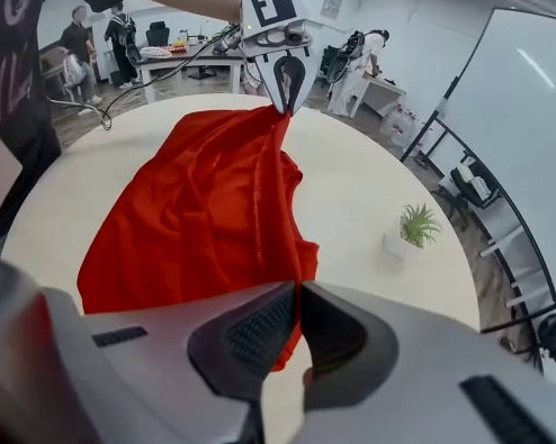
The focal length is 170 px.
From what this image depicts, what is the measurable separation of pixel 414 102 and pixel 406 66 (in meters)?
0.733

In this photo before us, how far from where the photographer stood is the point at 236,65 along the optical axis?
92.9cm

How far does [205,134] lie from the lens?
26.6 centimetres

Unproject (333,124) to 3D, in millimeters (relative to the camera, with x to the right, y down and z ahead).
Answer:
(177, -316, 472)

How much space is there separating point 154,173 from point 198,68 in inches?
169.29

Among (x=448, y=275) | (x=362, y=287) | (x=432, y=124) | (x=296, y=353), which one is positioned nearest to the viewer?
(x=296, y=353)

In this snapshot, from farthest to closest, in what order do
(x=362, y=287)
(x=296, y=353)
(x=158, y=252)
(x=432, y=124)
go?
(x=432, y=124) → (x=362, y=287) → (x=158, y=252) → (x=296, y=353)

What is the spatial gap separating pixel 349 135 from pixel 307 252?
0.425 metres

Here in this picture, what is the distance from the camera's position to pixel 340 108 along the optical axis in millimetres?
2197

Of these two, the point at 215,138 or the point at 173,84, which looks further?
the point at 173,84

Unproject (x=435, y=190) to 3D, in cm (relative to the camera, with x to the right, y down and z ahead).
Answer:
(200.9, -35.1, 161.6)

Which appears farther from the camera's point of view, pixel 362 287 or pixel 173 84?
pixel 173 84

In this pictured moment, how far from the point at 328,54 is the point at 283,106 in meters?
4.721

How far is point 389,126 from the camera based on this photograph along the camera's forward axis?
208.1 centimetres

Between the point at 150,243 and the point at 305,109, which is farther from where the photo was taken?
the point at 305,109

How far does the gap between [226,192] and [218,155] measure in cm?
7.9

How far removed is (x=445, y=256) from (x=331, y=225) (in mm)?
270

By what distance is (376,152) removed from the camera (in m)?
0.422

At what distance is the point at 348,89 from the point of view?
1.901 metres

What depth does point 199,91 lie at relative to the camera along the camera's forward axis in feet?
7.062

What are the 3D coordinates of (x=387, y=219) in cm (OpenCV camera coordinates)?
(20.8, 0.0, 28.4)

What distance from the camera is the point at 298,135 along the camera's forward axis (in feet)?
1.293

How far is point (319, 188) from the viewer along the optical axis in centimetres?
30.0
